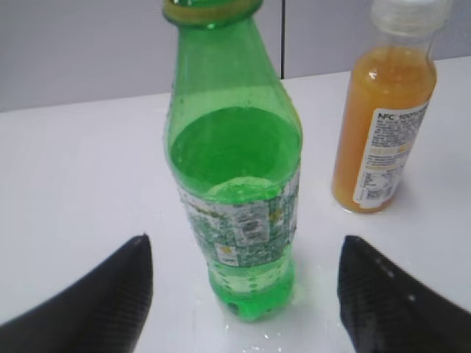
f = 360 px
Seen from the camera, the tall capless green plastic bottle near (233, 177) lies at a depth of 6 inches.
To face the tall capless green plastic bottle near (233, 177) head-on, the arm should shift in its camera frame up.
